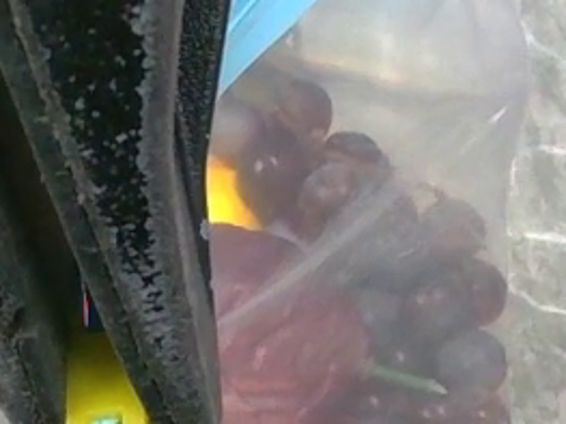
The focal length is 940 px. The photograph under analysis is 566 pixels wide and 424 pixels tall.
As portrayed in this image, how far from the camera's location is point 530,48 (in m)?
0.410

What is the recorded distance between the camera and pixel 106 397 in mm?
90

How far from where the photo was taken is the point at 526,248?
0.397 metres

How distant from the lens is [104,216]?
0.228ft

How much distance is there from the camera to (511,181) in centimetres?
40.3

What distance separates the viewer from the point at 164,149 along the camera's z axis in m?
0.067

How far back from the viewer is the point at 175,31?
0.062 metres

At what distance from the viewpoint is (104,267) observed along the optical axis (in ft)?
0.240

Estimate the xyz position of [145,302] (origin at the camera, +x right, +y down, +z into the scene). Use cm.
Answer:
(-1.2, 0.8, 7.7)

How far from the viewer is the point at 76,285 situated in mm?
87

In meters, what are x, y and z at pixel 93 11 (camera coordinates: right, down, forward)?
(-0.012, -0.012, 0.058)

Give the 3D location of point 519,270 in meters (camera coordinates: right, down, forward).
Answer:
(0.097, 0.025, 0.397)

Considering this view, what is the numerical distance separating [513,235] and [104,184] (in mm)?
349
